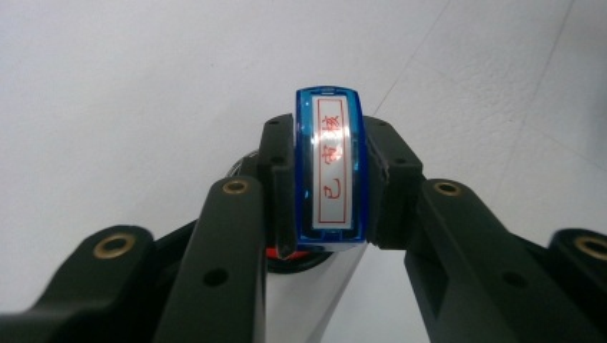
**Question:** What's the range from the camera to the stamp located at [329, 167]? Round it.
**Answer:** 10 centimeters

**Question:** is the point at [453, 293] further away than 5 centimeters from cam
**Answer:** yes

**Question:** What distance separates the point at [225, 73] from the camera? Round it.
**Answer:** 20 centimeters

